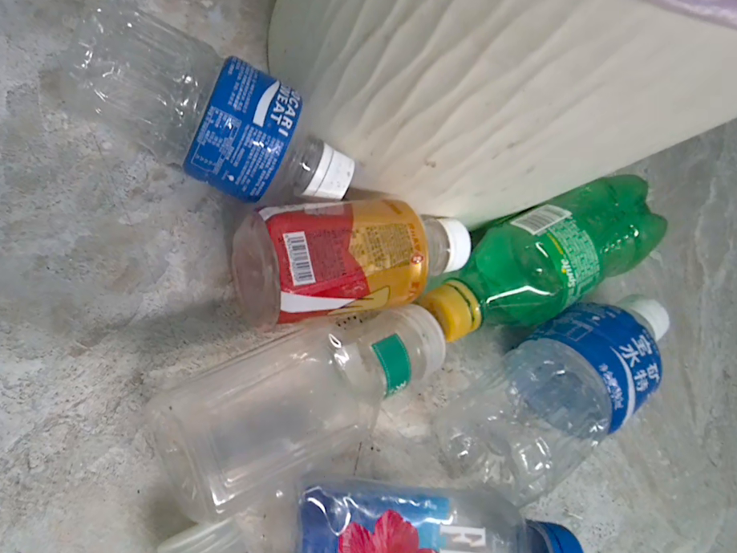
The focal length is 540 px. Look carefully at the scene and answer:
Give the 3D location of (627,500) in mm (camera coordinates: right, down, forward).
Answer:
(157, 135, 404)

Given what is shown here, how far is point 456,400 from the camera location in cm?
36.2

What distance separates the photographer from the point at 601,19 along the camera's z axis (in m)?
0.207

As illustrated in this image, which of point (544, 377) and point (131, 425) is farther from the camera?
point (544, 377)

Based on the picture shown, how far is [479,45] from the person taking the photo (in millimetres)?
233

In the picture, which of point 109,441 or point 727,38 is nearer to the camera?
point 727,38

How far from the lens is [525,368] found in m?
0.345

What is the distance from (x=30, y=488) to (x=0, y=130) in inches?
7.13

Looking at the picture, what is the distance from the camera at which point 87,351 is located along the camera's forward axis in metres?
0.256

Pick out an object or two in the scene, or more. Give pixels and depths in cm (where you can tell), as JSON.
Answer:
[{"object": "yellow-capped green bottle", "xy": [548, 263], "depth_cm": 34.7}, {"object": "green band", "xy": [392, 363]}, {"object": "white-capped bottle", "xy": [214, 121], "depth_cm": 26.1}]

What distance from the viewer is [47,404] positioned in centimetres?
24.0

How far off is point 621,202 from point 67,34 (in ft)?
1.149

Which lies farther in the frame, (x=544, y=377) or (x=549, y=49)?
(x=544, y=377)

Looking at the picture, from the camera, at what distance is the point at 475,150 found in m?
0.282

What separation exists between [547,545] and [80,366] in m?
0.259

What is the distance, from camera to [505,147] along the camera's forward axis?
276 mm

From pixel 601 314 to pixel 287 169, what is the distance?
0.657 feet

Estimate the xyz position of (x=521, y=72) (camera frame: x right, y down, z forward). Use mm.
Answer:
(55, -74, 235)
